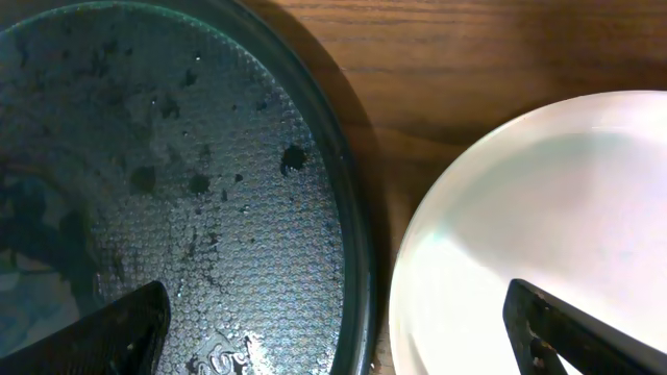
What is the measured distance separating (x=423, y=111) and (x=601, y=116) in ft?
0.249

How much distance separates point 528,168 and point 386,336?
10.7 cm

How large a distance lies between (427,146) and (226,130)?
11.1 centimetres

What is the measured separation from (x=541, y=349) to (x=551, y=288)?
91 mm

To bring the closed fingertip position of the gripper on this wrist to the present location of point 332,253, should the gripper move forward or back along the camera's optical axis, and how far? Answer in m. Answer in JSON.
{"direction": "forward", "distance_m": 0.081}

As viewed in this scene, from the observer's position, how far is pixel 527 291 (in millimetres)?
85

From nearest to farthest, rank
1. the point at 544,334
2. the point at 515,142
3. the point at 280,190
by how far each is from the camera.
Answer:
the point at 544,334 → the point at 515,142 → the point at 280,190

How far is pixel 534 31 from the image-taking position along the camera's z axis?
172 mm

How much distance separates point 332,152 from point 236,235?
2.76 inches

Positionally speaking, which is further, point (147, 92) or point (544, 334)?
point (147, 92)

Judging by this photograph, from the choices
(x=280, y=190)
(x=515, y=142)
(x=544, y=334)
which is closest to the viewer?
(x=544, y=334)

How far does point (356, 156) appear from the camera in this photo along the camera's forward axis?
18.1 cm

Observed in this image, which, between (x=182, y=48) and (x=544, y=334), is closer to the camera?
(x=544, y=334)

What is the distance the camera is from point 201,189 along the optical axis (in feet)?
0.629

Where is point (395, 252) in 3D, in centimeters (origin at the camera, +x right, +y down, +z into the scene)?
(3.3, 3.4, 17.3)

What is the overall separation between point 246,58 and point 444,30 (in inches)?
4.34

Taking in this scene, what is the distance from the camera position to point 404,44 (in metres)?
0.183

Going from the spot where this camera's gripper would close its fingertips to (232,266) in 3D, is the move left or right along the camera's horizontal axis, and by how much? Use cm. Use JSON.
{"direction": "left", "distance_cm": 5.3}

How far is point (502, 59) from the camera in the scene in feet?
0.570

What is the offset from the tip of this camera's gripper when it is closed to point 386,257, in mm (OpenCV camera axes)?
(29, 2, 78)

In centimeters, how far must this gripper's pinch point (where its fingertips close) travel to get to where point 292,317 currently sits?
9.0

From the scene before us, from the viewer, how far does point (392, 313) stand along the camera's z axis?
0.151 m

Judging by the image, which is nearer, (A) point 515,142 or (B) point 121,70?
(A) point 515,142

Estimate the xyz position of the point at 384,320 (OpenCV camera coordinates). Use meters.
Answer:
(0.027, 0.067, 0.170)

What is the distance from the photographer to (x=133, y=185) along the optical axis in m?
0.200

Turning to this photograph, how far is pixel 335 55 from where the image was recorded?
0.621 ft

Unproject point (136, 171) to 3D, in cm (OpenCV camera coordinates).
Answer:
(-11.6, -0.9, 20.0)
